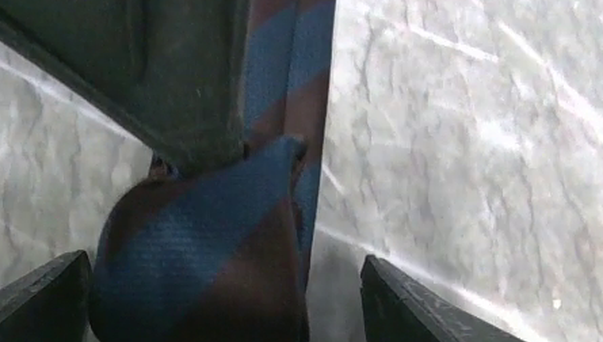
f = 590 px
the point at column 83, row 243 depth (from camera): 15cm
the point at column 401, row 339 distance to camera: 11cm
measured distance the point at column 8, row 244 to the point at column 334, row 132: 10cm
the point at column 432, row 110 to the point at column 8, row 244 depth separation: 4cm
